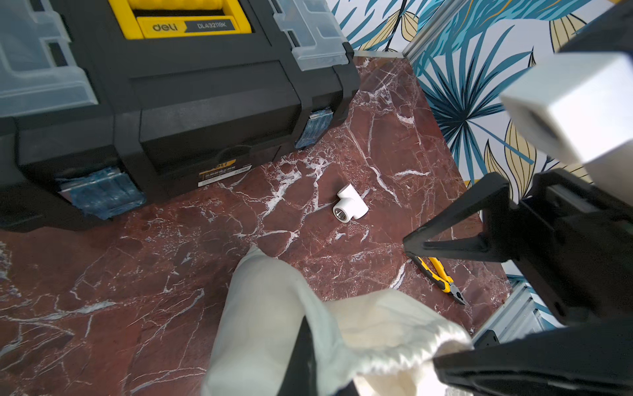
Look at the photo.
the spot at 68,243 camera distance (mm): 274
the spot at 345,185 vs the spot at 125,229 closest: spot at 125,229
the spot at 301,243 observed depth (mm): 397
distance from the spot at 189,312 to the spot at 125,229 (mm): 136
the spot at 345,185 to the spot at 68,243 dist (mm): 426
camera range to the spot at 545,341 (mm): 87
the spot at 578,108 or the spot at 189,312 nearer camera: spot at 578,108
